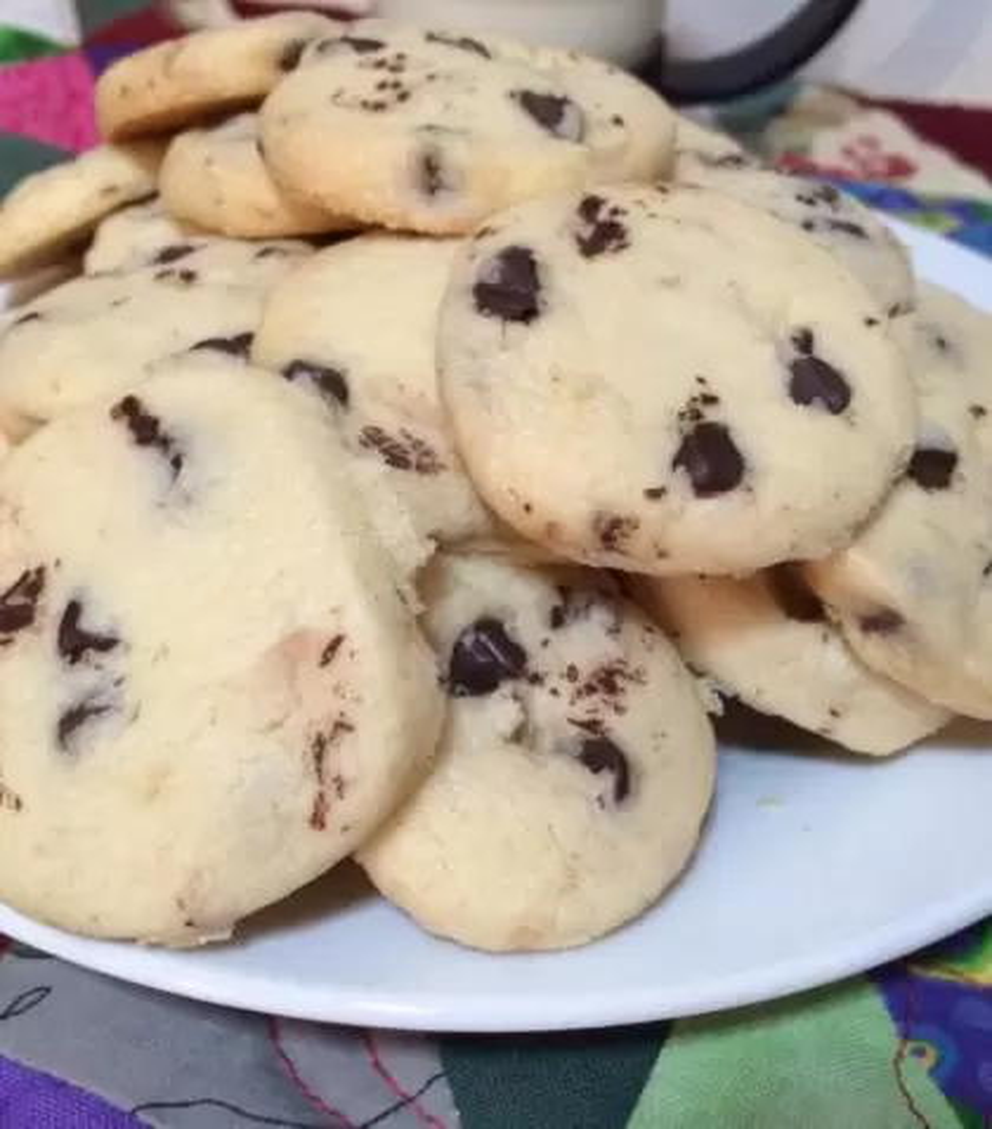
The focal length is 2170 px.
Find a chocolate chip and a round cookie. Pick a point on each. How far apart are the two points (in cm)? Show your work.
Chocolate chip: pixel (147, 431), depth ≈ 25.0 cm
Round cookie: pixel (671, 381), depth ≈ 25.3 cm
Offset in the image plane ≈ 6.1 cm
Depth offset = 25.3 - 25.0 = 0.3 cm
Total distance = √(offset in the image plane² + depth offset²) = √(6.1² + 0.3²) = 6.1 cm
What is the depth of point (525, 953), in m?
0.240
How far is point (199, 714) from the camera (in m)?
0.236
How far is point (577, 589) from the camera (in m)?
0.261
